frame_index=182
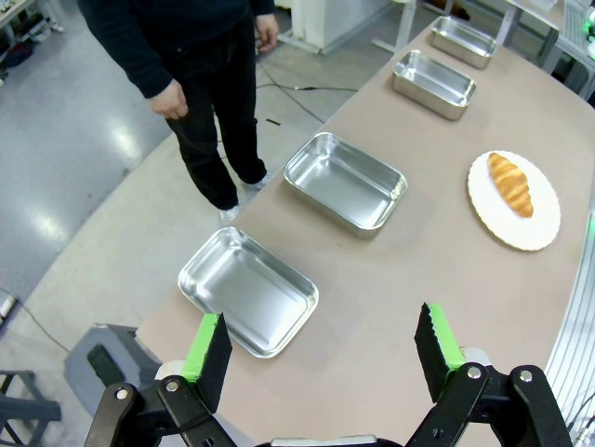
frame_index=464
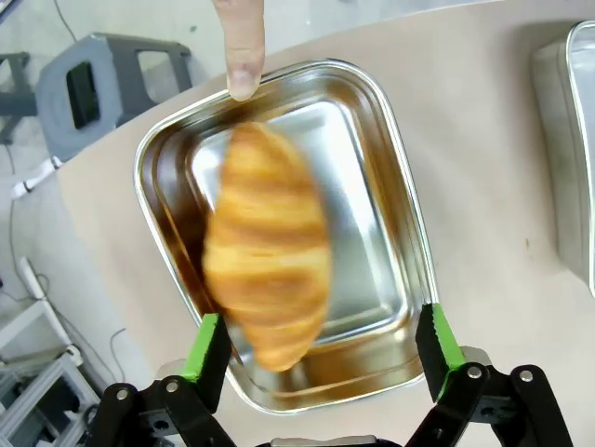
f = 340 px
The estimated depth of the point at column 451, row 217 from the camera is 0.207 m.
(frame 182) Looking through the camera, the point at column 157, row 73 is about 0.681 m away.
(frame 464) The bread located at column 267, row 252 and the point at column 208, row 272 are 0.031 m apart.
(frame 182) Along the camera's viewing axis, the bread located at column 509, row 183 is 0.551 m out.
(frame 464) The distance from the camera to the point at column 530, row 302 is 0.223 m.
